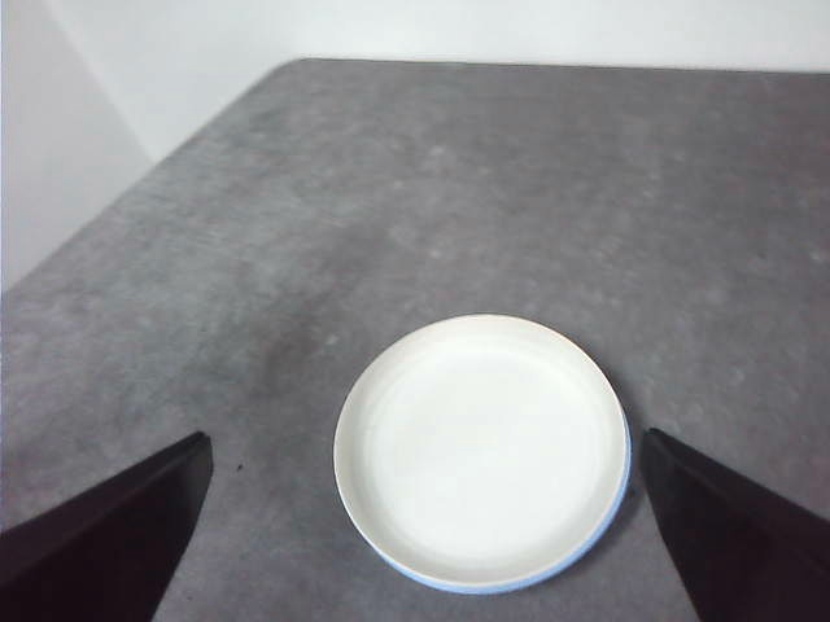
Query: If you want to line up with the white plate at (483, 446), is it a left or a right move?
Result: Right!
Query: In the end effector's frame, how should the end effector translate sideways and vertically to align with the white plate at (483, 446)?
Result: Move 0.042 metres to the right and 0.177 metres down.
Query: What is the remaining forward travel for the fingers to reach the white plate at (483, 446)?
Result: Still 0.259 metres.
